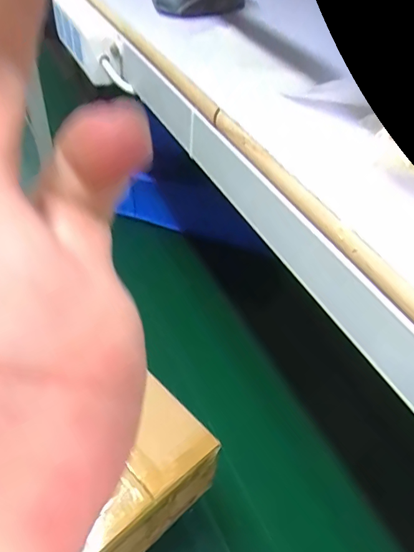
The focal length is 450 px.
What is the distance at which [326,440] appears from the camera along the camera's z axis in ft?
3.321

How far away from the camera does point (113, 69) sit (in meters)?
0.496

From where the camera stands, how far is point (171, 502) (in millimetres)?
487

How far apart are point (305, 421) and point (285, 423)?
0.048 metres

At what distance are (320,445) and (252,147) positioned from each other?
88.8 cm

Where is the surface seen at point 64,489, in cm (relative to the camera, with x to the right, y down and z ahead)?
(-2.3, 3.4, 6.9)

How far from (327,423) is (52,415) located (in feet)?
3.439

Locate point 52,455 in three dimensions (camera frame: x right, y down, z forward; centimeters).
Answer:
(-2.3, 2.7, 6.6)

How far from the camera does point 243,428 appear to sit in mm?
1050

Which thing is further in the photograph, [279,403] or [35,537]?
[279,403]

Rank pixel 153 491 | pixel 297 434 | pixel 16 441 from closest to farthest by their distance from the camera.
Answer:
pixel 16 441 < pixel 153 491 < pixel 297 434

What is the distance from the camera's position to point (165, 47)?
47.4 cm

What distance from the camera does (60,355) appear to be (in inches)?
2.42

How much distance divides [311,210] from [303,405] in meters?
0.860

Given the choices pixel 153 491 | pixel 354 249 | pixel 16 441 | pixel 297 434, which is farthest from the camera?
pixel 297 434

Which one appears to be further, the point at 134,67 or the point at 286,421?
the point at 286,421

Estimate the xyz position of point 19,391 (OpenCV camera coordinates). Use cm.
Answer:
(-2.6, 1.6, 6.0)

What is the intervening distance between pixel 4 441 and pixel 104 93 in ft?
1.572

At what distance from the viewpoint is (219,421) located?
102.9 cm

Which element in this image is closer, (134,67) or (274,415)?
(134,67)

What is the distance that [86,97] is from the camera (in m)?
0.458

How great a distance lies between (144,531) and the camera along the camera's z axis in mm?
483

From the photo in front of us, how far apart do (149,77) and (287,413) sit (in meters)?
0.823
